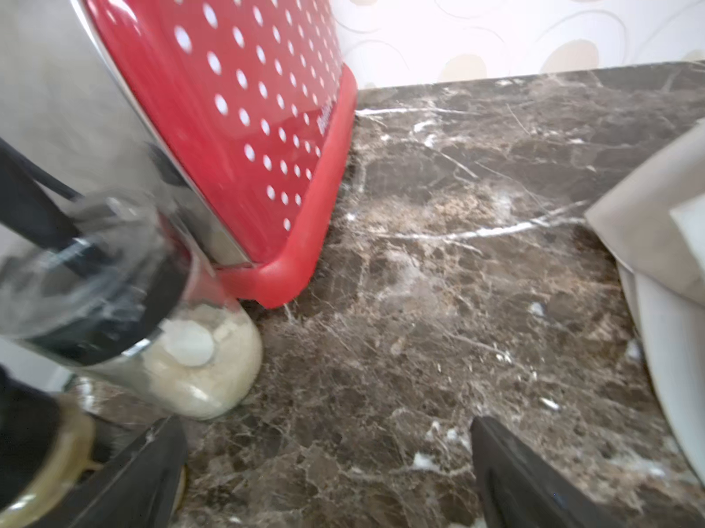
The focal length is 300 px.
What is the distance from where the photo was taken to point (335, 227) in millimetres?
240

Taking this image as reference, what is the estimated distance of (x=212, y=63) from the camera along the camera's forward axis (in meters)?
0.12

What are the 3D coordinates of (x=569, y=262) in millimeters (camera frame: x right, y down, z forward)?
(136, -1, 201)

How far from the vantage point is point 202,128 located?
0.383 feet

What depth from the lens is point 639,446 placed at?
0.15 m

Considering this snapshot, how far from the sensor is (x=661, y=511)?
0.13 m

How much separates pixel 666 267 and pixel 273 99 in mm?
226

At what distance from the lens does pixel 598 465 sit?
0.467ft

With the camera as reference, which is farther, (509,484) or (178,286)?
(178,286)

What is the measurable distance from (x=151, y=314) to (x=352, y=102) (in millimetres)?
267

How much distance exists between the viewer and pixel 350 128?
27.4cm

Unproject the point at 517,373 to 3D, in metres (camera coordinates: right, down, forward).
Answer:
(0.086, 0.055, 0.166)

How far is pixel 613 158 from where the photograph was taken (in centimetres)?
25.2

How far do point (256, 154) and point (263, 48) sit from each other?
5.4cm

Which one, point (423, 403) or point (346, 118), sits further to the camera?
point (346, 118)

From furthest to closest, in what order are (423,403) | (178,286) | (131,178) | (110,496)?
(423,403)
(131,178)
(178,286)
(110,496)

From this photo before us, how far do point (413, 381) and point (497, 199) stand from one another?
0.492 feet
